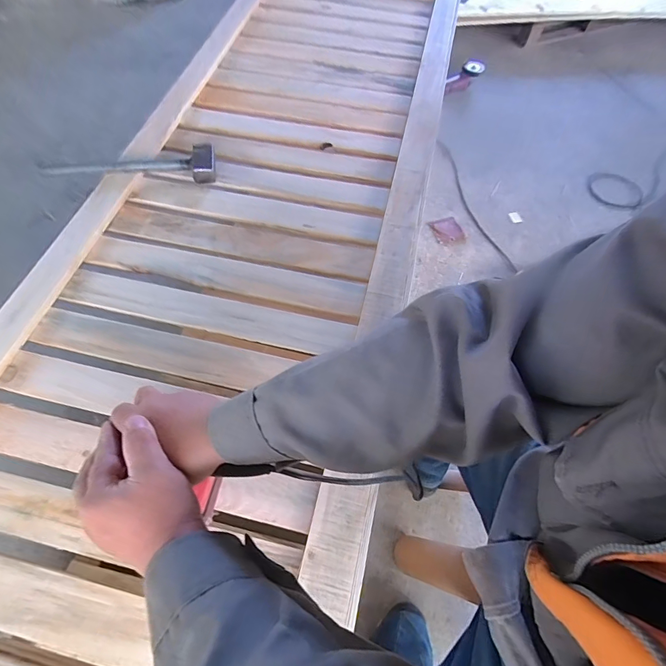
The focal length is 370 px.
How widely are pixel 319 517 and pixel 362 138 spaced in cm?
71.3

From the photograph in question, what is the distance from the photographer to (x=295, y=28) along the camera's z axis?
3.118 ft

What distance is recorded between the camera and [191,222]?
685mm

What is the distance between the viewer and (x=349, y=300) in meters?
0.599

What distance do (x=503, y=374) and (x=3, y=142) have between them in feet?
7.130

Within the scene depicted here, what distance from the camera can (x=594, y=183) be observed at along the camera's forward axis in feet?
4.917

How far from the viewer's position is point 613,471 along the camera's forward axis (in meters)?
0.188

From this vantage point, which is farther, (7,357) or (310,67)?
(310,67)

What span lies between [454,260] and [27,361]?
1.178m

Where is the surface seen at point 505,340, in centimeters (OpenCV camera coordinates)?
(10.4, 0.4, 22.2)

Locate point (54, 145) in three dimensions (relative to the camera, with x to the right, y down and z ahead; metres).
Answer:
(-1.159, -0.781, 1.562)

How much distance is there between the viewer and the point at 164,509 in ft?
0.987

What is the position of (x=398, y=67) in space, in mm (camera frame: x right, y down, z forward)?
(156, -627, 875)

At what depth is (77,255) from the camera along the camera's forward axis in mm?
645

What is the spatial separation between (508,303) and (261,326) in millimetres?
407

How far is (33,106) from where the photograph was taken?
5.357ft

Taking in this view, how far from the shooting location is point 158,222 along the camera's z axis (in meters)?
0.687

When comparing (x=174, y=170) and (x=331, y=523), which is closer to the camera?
(x=331, y=523)

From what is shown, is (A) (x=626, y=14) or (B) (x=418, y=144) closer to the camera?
(B) (x=418, y=144)

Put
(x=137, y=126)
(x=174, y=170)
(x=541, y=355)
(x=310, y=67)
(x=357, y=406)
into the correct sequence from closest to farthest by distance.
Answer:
(x=541, y=355), (x=357, y=406), (x=174, y=170), (x=310, y=67), (x=137, y=126)

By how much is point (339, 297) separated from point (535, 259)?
0.984 meters

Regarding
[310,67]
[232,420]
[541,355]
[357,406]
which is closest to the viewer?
[541,355]

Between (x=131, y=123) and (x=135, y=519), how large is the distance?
5.404 ft
